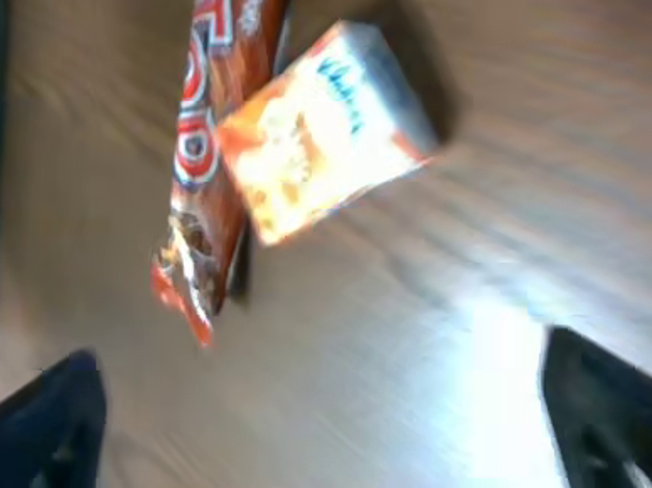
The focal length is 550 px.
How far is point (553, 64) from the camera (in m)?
0.16
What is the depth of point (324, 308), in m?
0.23
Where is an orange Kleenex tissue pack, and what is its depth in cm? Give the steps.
Location: (329, 135)
Edge pixels: (286, 71), (354, 197)
Size in the image = sqrt((354 - 286)^2 + (197 - 71)^2) = 143 px
Physical size: about 4.9 cm
Distance = focal length * physical size / size in the image = 550 * 4.9 / 143 = 18.8 cm
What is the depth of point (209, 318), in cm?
25.3
